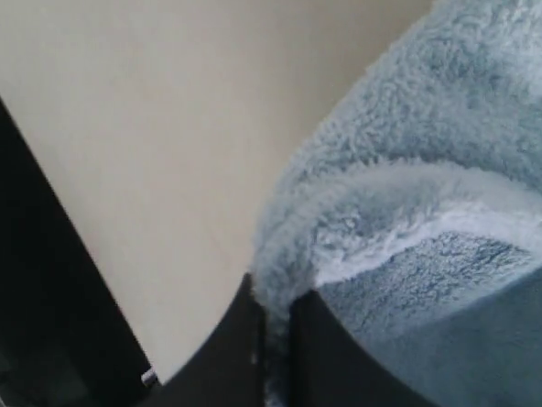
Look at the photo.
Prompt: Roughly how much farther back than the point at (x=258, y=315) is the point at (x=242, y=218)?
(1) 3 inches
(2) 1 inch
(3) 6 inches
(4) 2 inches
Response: 3

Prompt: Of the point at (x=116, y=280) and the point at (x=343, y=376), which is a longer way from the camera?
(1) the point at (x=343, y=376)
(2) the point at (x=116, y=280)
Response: 2

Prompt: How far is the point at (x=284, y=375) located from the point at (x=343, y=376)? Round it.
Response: 1 inch.

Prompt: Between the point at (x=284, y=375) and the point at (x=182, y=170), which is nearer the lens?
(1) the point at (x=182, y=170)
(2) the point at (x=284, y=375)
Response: 2

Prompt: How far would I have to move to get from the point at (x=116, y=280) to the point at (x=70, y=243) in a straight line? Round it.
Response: 2 inches.

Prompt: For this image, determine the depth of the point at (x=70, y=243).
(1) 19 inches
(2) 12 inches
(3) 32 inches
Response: 2

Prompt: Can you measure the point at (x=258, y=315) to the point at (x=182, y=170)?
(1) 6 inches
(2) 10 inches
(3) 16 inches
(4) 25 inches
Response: 1

